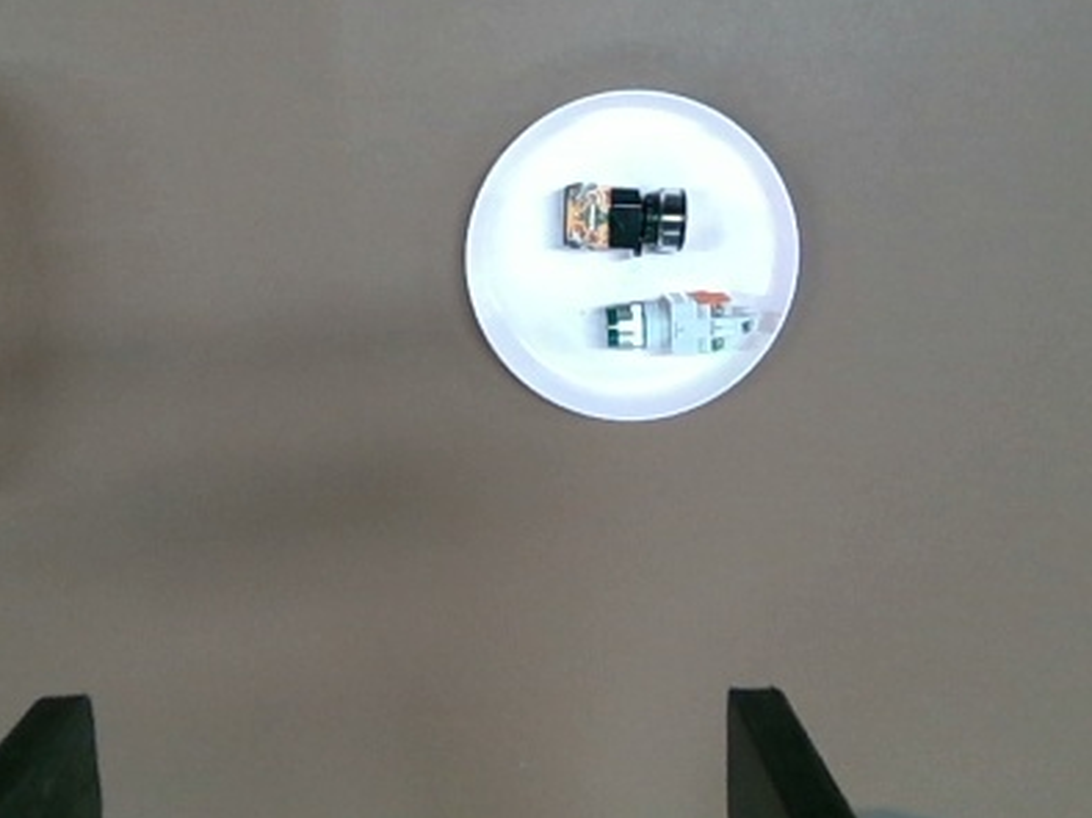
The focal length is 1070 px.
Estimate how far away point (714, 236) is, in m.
0.61
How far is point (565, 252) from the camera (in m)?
0.61
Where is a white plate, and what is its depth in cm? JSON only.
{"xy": [540, 291], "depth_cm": 61.4}
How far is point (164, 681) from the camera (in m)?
0.67
